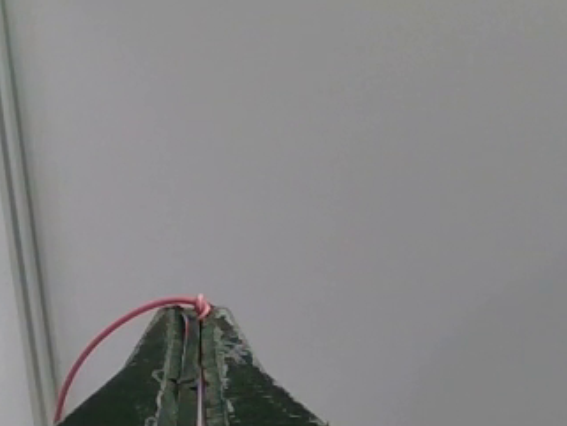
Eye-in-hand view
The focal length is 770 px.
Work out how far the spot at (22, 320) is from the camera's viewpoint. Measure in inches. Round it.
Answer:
36 in
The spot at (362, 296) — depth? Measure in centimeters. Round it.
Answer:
78 cm
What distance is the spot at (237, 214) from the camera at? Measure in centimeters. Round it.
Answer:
81 cm
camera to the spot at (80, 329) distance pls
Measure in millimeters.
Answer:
916 mm
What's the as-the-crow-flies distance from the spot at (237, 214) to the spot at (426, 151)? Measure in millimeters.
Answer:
207 mm
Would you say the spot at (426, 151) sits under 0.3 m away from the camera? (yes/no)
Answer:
no
